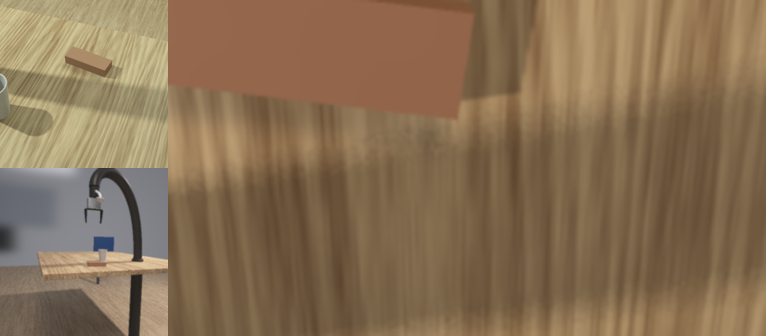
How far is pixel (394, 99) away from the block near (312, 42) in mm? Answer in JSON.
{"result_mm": 37}
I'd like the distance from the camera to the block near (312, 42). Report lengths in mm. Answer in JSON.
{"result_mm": 350}
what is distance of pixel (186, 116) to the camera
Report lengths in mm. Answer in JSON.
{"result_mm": 380}
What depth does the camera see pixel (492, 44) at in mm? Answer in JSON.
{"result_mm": 381}
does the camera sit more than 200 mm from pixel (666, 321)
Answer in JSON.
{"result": true}
